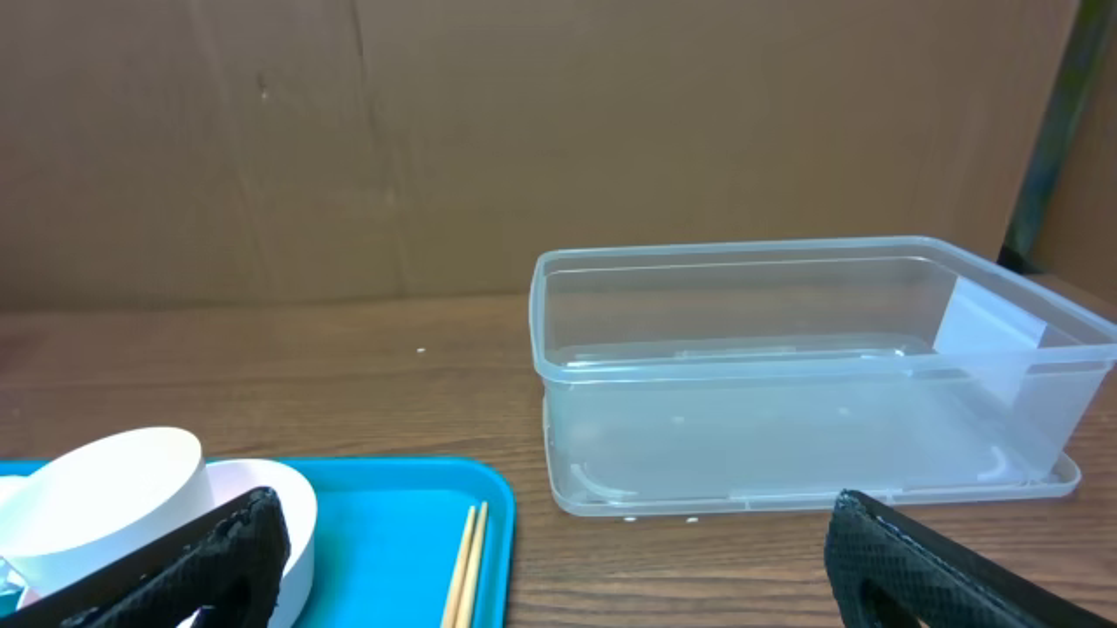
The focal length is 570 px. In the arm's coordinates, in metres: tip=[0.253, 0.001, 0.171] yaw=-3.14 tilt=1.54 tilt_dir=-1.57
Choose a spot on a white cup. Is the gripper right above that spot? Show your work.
White cup: at (114, 494)
Spot straight below the gripper: below the picture
Error right in the picture ~ -0.194 m
Error up in the picture ~ 0.111 m
Picture right, in the arm's axes = (cos(yaw), sin(yaw)) = (cos(-3.14), sin(-3.14)) = (-1.000, -0.002)
Picture up, in the arm's axes = (-sin(yaw), cos(yaw)) = (0.002, -1.000)
Move = error right * picture right + error up * picture up = -0.194 * (-1.000, -0.002) + 0.111 * (0.002, -1.000) = (0.194, -0.111) m
Goal = tip + move = (0.253, 0.001) + (0.194, -0.111) = (0.447, -0.110) m
Distance to move = sqrt(0.194**2 + (-0.111)**2) = 0.224 m
Lined up (within 0.02 m)? 0.224 >= 0.02, so no
